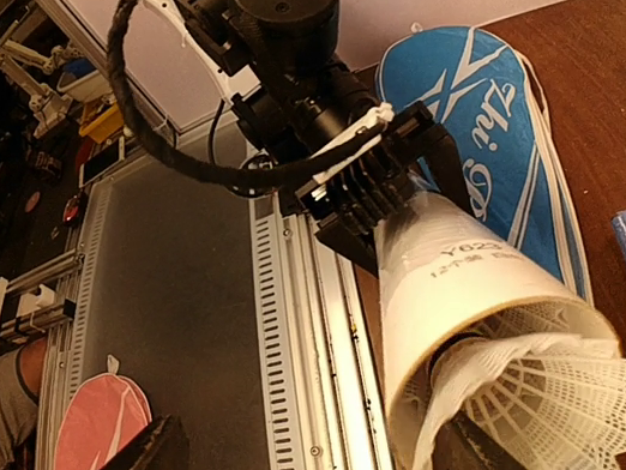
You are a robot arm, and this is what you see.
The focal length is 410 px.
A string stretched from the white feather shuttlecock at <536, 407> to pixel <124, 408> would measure 53 cm.
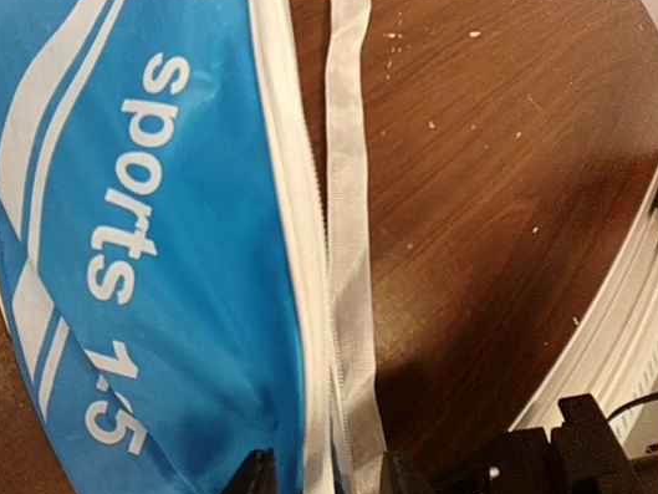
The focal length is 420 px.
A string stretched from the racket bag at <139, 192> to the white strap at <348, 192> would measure 9 cm.
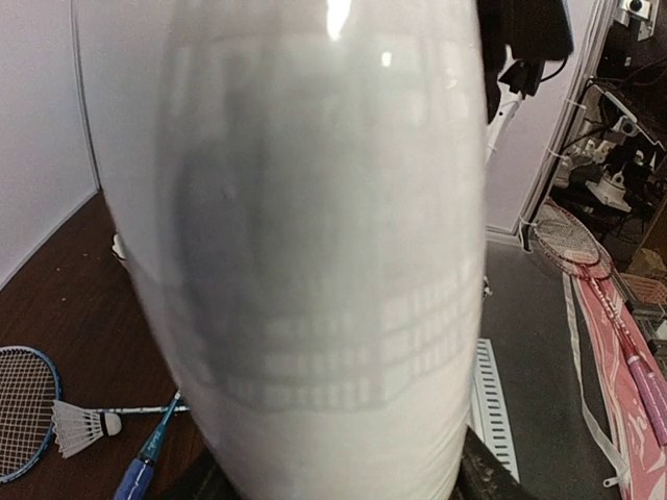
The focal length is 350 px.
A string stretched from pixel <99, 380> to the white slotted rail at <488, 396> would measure 50 cm.
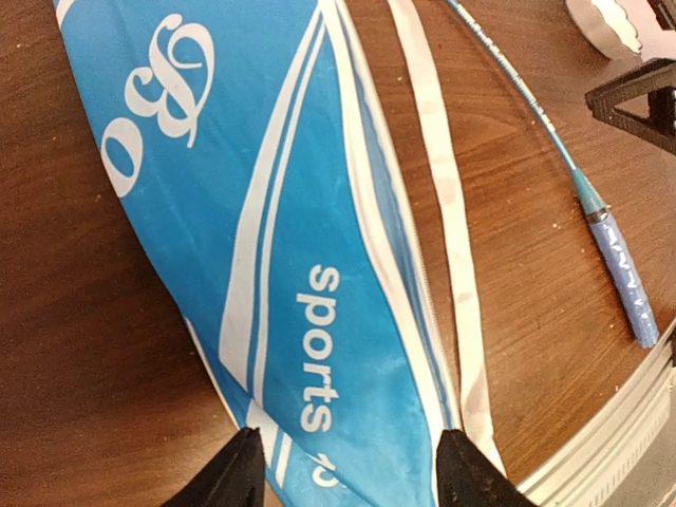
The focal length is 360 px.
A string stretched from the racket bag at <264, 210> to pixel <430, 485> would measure 16 cm.
